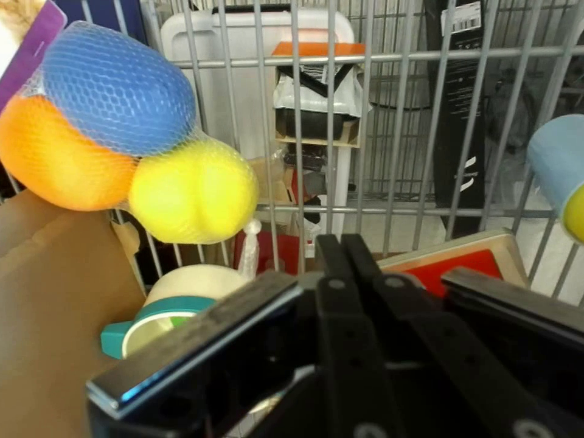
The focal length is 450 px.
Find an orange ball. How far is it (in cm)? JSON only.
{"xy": [77, 174], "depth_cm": 25.6}
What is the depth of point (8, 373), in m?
0.293
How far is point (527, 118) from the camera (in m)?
0.731
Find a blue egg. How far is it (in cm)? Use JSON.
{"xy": [117, 90], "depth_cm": 22.2}
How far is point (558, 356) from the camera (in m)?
0.101
